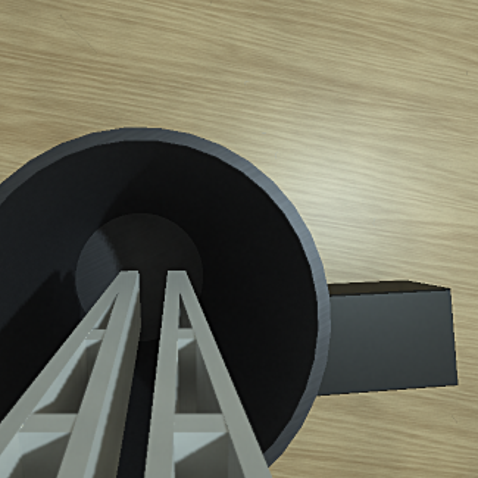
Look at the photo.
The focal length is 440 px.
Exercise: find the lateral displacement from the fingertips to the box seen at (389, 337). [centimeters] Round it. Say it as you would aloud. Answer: Right by nine centimetres.
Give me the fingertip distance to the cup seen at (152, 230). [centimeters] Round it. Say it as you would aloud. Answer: Seven centimetres.
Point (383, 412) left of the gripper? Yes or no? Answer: No.
